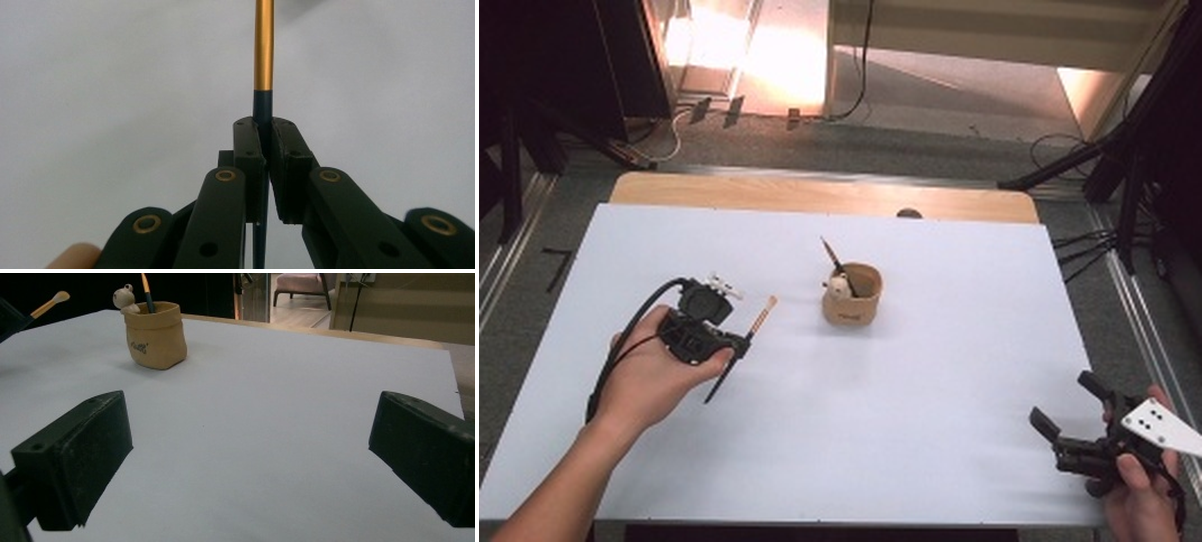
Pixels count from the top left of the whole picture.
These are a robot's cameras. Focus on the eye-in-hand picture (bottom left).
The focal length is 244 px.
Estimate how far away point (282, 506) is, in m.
0.159
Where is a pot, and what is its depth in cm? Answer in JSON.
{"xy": [156, 335], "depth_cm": 31.3}
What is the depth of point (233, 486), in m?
0.174
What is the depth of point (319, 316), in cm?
293.9
